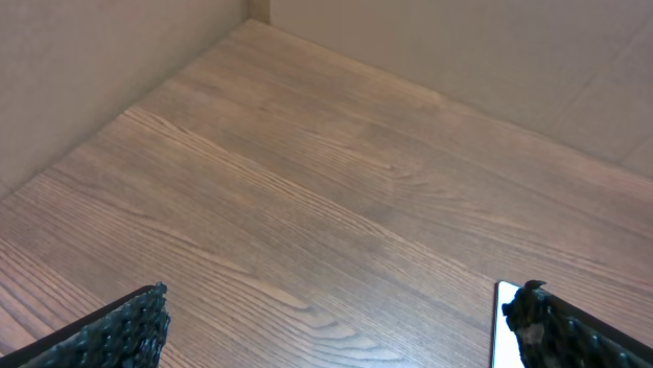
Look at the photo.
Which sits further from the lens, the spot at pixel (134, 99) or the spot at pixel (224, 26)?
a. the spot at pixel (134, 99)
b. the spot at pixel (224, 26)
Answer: b
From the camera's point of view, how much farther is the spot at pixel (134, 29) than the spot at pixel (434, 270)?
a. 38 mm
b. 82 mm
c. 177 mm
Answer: b
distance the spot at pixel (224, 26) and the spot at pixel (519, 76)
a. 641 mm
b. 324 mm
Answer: a
